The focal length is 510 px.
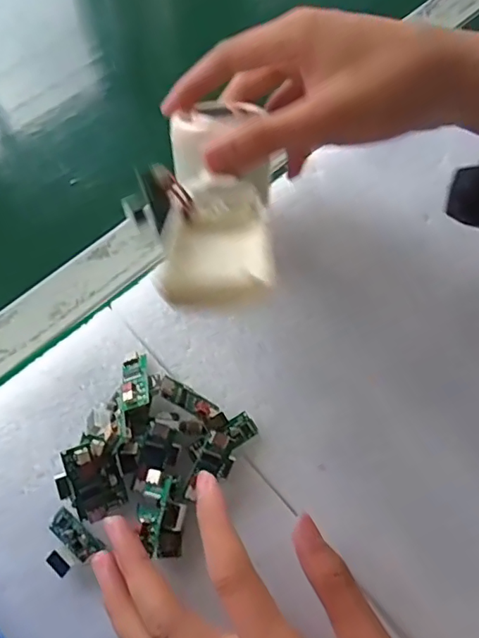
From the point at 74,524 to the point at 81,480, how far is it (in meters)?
0.025

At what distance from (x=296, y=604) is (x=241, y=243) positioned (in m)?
0.179

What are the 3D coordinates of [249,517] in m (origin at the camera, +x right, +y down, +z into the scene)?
(0.005, 0.104, 0.269)

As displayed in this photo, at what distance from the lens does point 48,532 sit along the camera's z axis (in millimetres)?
261

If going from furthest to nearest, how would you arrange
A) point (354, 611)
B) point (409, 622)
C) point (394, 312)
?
point (394, 312) > point (409, 622) > point (354, 611)

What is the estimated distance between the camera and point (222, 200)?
0.835 ft

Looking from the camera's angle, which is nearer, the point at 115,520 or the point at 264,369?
the point at 115,520

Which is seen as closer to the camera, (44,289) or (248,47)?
(248,47)

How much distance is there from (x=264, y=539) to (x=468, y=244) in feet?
0.703

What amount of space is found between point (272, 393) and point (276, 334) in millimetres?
36

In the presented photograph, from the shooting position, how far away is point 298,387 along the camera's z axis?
0.297 meters

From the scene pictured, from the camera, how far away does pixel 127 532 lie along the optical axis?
0.777 ft

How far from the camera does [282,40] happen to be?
0.822 ft

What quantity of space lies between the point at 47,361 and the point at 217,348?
0.097m

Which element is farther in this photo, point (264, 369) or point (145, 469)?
point (264, 369)

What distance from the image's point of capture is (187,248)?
23.1cm

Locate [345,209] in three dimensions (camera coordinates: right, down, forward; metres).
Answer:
(0.072, -0.074, 0.347)

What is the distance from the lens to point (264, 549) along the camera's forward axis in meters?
0.263

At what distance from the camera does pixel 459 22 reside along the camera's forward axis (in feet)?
1.559

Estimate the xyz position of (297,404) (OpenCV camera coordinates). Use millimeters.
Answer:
(33, 49, 292)

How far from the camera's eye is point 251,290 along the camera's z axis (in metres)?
0.188

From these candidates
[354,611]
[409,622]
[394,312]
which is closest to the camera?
[354,611]
